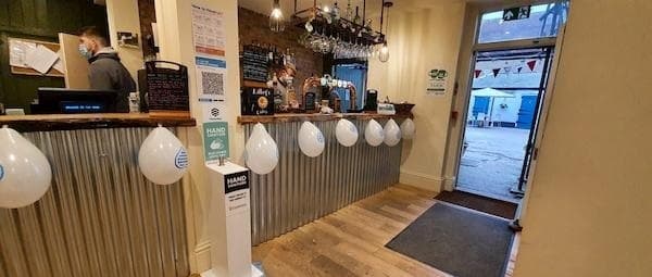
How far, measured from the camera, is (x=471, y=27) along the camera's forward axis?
3166mm

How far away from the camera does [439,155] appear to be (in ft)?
11.2

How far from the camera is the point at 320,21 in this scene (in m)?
2.37

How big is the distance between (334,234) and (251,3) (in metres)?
3.53

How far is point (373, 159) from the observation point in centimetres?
317

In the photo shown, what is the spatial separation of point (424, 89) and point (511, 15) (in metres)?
1.21

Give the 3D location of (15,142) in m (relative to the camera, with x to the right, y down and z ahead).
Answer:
(-1.18, 0.02, 1.00)

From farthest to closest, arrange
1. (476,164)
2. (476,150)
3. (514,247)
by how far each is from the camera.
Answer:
(476,150) > (476,164) > (514,247)

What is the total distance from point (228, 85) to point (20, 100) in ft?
12.3

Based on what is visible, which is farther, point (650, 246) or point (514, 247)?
point (514, 247)

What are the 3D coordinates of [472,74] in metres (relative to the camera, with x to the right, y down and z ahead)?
(1.83, -0.80, 3.28)

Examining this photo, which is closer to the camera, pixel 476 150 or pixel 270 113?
pixel 270 113

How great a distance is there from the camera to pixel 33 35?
333 centimetres

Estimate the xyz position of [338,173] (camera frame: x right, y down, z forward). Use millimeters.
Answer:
(130, 361, 2717)

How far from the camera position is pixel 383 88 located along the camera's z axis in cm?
384

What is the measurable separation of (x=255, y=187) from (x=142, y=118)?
910mm

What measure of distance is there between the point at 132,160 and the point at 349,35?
2.18 meters

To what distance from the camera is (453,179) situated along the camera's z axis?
352 centimetres

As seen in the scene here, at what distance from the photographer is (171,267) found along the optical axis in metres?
1.66

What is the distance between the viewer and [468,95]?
333cm

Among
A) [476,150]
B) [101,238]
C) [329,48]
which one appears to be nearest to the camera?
[101,238]

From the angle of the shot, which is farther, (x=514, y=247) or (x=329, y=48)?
(x=329, y=48)

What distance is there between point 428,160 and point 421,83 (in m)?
1.04
